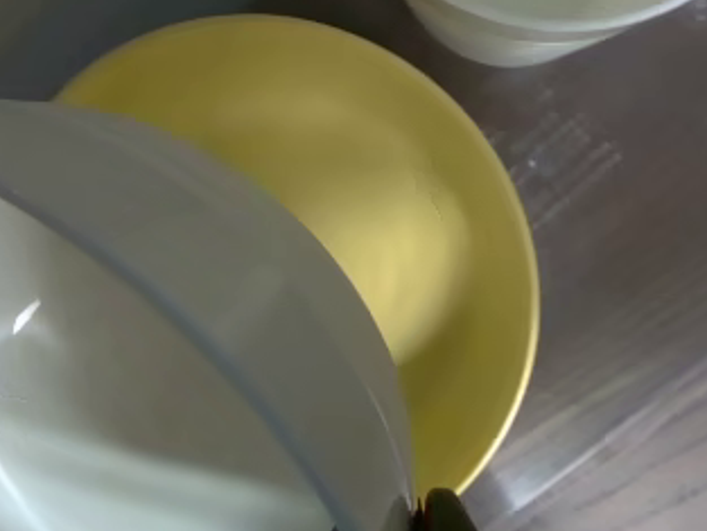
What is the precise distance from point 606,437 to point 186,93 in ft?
0.49

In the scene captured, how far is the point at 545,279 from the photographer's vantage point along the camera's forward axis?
0.671 ft

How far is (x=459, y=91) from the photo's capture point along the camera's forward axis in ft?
0.66

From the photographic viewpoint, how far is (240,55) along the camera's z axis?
0.18 metres

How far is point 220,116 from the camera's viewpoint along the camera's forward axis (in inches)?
7.53

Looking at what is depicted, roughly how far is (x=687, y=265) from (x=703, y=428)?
47 mm

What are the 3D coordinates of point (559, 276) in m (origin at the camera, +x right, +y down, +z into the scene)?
(0.058, 0.003, 0.204)

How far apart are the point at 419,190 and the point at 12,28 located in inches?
5.07

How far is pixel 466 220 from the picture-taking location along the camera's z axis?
18.9 cm

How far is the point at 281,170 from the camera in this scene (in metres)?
0.20

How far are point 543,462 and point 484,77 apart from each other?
11.1 centimetres

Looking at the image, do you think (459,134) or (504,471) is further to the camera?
(504,471)

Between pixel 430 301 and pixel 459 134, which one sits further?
pixel 430 301

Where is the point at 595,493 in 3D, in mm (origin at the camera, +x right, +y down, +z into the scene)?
(71, 67, 211)

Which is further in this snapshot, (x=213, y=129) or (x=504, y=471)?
(x=504, y=471)

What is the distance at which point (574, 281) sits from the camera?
0.20 metres

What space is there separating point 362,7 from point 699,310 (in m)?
0.13

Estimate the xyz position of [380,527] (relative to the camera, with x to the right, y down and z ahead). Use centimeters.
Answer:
(0.3, 2.6, 7.4)

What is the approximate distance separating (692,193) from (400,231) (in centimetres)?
8.1

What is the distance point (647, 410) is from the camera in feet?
0.67

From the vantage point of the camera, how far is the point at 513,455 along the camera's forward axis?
212 mm
